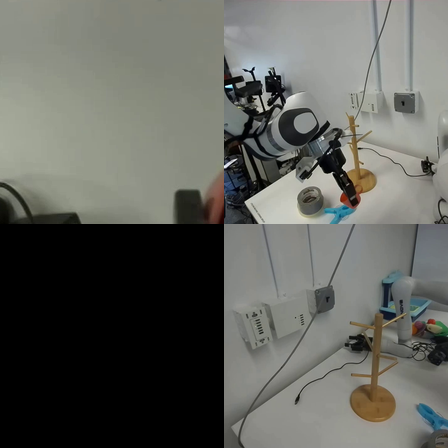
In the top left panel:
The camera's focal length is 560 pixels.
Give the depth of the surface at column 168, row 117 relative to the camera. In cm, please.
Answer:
36.8 cm
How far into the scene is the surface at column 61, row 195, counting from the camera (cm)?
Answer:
43.0 cm
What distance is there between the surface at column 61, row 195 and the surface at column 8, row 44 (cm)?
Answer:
12.4 cm
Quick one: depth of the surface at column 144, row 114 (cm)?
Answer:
37.3 cm
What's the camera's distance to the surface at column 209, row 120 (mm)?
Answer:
359 mm
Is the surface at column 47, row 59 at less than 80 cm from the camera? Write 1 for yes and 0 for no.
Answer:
1
